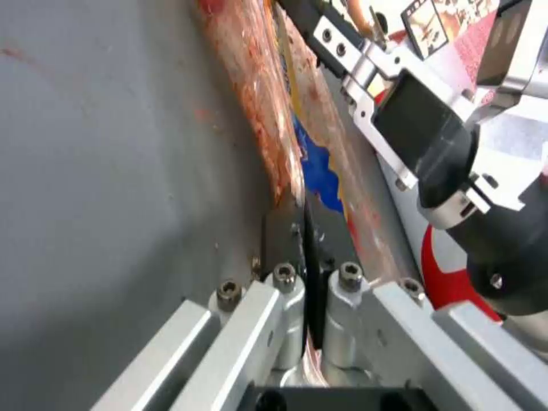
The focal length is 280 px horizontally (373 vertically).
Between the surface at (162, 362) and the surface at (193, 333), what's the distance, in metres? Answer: 0.010 m
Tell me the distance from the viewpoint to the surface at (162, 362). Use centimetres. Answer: 6.6 cm
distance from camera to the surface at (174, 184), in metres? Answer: 0.113 m
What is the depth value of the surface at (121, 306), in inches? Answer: 3.3 in
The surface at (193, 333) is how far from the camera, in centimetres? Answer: 7.3 cm
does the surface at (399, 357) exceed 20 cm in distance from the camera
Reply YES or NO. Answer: NO
